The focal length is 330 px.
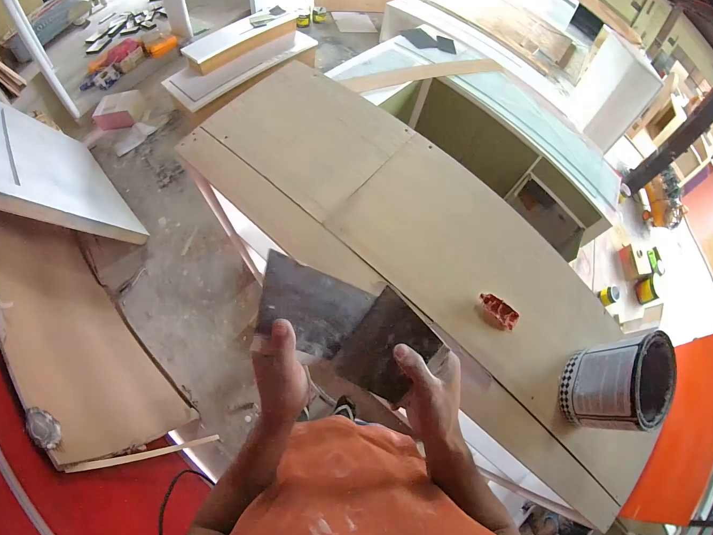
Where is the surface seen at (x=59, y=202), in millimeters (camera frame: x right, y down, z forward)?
(-1645, -374, 1249)

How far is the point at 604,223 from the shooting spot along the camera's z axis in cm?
165.1

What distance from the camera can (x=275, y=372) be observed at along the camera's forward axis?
30.7cm

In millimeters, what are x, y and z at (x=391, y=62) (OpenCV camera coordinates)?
(264, -1267, 1756)

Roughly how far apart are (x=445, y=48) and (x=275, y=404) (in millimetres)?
2483

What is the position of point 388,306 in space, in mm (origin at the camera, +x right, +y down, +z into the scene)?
(34, 41, 351)

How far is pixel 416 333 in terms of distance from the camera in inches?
13.57

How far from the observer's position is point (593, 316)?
22.19 inches

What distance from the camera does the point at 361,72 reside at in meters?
1.72

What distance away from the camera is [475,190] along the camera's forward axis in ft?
1.98

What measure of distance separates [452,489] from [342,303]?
0.898 ft

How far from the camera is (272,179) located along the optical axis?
1.884 feet

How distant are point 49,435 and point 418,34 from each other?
307.8 centimetres

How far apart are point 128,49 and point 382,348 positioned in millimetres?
4119

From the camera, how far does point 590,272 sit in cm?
258.0

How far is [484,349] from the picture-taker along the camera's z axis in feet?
1.72
